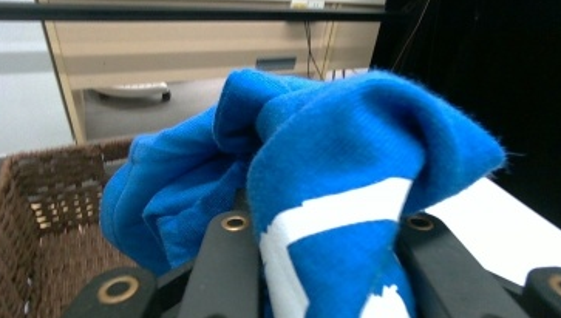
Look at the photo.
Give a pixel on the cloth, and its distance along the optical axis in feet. (317, 198), 0.2 feet
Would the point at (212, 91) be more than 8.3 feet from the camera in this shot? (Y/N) N.
